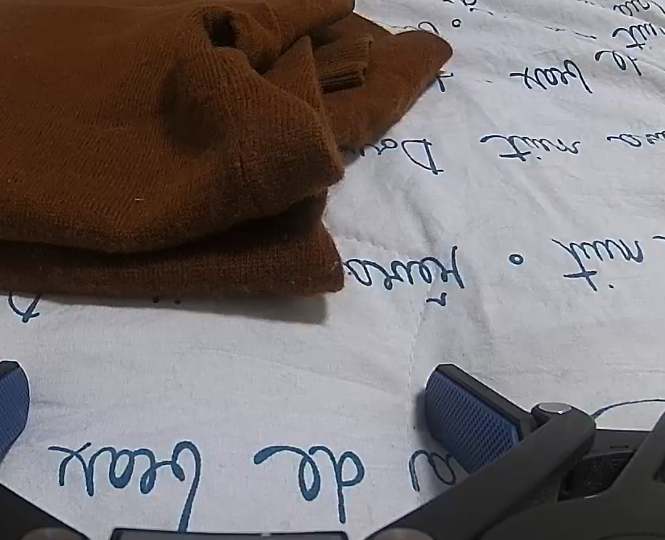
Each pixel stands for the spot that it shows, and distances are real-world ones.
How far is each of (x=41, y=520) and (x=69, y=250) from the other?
108mm

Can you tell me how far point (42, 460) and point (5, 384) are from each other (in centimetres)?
2.1

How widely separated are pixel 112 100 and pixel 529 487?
0.578ft

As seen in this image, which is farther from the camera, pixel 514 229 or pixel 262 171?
pixel 514 229

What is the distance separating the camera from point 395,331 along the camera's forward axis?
0.16m

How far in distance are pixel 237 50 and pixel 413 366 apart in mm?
105

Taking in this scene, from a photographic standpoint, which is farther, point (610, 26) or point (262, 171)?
point (610, 26)

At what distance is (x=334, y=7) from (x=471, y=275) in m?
0.16

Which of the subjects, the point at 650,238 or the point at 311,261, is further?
the point at 650,238

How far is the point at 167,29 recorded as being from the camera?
0.626ft

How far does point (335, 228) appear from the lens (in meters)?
0.19

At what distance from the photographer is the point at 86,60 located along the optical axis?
0.655 feet

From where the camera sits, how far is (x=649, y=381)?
139 millimetres

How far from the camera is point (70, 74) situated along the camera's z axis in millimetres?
193

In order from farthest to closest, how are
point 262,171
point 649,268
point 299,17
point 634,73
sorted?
point 634,73
point 299,17
point 649,268
point 262,171

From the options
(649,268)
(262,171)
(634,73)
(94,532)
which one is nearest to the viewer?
(94,532)

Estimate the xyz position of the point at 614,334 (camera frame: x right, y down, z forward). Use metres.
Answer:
(0.079, 0.019, 0.153)

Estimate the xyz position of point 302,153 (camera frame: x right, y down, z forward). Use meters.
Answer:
(-0.007, -0.027, 0.136)

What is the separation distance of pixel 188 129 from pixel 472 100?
14.4 centimetres

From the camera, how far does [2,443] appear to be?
10.9cm

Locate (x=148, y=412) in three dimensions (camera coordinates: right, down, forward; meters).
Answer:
(-0.041, 0.033, 0.130)

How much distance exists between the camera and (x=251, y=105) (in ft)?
0.47

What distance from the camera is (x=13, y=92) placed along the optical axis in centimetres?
17.6
